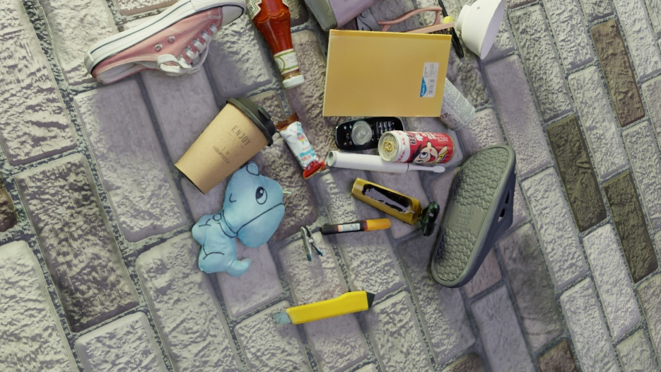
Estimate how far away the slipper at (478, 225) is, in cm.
113.9
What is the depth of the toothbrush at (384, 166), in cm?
109.8
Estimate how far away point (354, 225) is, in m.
1.058
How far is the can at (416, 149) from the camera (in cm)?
109.7
